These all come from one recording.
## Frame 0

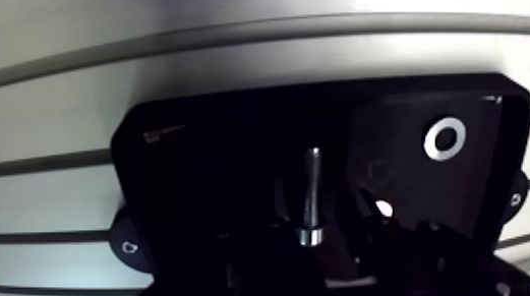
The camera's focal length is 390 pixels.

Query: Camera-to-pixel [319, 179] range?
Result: Approximately 17.6 centimetres.
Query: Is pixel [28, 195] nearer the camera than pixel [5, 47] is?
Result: no
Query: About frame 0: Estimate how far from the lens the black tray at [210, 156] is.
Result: Estimated at 17.5 centimetres.
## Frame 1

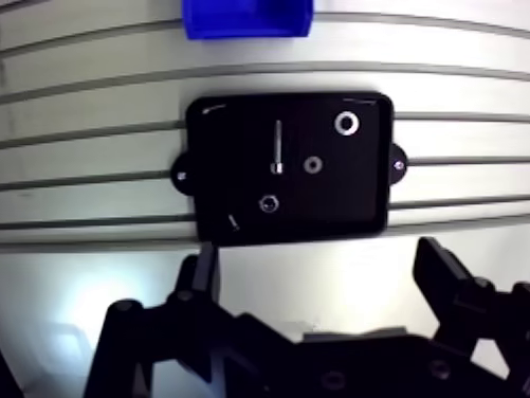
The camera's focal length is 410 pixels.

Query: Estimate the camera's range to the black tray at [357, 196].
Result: Roughly 42.0 centimetres from the viewpoint.
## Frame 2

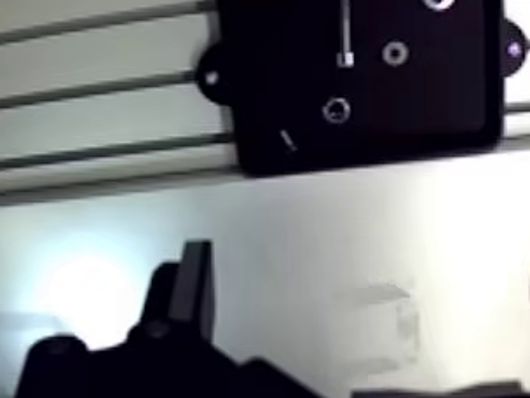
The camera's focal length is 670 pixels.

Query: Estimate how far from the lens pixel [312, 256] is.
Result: 53.3 centimetres or so.
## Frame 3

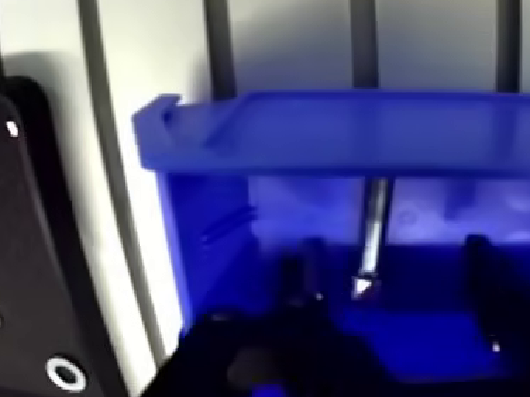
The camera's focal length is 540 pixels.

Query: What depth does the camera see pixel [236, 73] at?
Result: Pixel [236, 73] sits about 18.8 centimetres away.
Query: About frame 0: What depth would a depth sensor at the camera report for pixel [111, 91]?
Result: Roughly 16.4 centimetres.
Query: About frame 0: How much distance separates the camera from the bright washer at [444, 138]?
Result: About 17.9 centimetres.
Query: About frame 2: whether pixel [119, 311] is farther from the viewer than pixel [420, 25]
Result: yes
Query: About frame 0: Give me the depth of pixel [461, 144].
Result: About 17.9 centimetres from the camera.
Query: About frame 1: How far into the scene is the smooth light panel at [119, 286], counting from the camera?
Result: The camera is 44.1 centimetres from the smooth light panel at [119, 286].
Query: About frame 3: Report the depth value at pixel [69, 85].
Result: About 20.1 centimetres.
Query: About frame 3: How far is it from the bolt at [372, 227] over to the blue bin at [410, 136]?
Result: 6.5 centimetres or so.
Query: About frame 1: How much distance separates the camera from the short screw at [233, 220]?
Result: It's about 41.9 centimetres away.
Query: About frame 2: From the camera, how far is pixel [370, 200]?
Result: The depth is 51.2 centimetres.
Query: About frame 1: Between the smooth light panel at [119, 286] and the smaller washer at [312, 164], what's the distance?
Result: Roughly 25.8 centimetres.
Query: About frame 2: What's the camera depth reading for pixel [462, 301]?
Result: 55.7 centimetres from the camera.
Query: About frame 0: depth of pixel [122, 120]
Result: Looks like 15.9 centimetres.
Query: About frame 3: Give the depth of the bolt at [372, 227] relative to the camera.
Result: It's roughly 19.4 centimetres from the lens.
